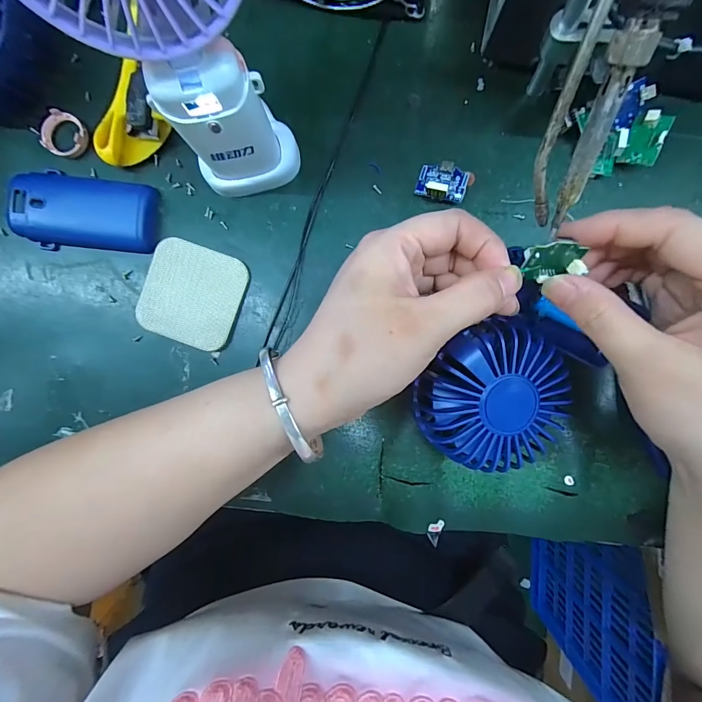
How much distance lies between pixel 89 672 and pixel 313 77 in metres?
0.372

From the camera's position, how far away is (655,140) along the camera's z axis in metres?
0.226

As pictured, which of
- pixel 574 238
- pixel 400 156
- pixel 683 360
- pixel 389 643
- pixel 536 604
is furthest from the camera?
pixel 536 604

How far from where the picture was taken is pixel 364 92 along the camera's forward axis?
0.247 m

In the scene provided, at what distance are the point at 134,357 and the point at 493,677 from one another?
283 mm

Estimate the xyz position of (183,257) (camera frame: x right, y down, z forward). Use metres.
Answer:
(-0.111, -0.062, 0.250)

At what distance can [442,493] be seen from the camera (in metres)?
0.254

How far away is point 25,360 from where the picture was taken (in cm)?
26.0

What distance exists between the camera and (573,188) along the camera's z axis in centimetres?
14.4

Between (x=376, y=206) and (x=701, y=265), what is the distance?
17.1cm

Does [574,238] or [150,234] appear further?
[150,234]

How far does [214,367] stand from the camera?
0.257 meters

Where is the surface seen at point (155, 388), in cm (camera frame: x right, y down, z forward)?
(-13.3, 2.6, 25.5)

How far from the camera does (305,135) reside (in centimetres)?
25.0

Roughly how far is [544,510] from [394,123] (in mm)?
273

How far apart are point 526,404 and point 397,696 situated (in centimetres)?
16.0

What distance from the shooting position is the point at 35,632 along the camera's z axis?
0.177 meters

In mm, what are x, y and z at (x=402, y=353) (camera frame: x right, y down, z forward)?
(23, 1, 164)

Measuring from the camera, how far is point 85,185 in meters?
0.251

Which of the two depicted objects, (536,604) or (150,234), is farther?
(536,604)

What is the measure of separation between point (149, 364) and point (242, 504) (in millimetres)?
114

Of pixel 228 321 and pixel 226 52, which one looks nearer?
pixel 226 52

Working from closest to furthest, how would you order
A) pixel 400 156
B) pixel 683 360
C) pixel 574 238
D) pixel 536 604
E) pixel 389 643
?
pixel 683 360 → pixel 574 238 → pixel 389 643 → pixel 400 156 → pixel 536 604
